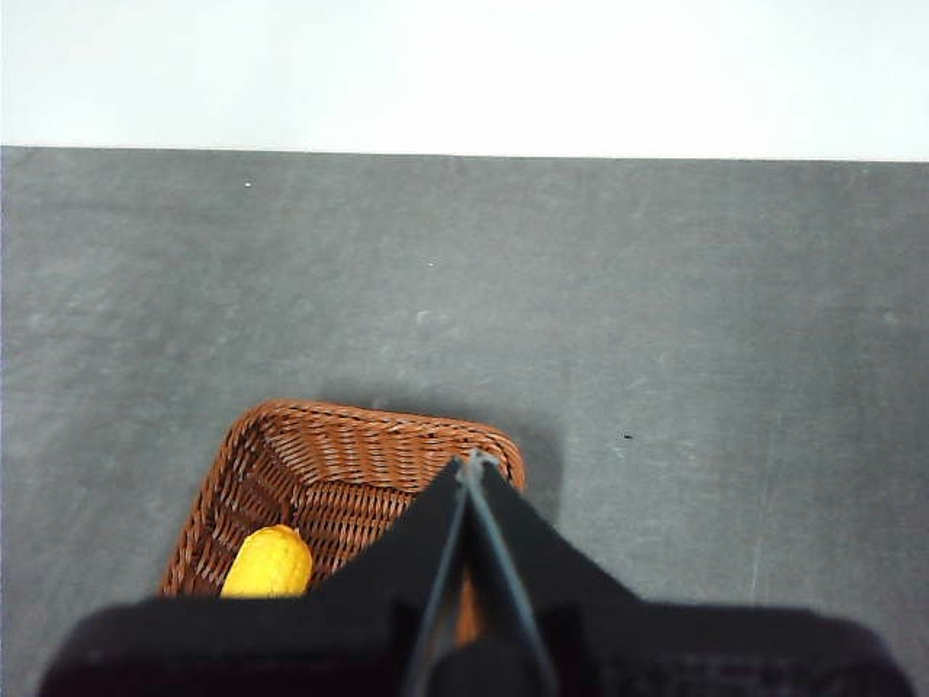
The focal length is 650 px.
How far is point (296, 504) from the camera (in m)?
0.446
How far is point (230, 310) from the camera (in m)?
0.558
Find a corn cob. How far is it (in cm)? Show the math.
Location: (269, 564)
Edges: (234, 561), (312, 561)
Apparent span = 312 - 234 = 78 px
True span ~ 4.5 cm
Depth = focal length * true span / apparent span = 650 * 4.5 / 78 = 37.5 cm
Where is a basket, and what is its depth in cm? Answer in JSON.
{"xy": [336, 452], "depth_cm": 43.4}
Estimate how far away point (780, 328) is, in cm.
49.7
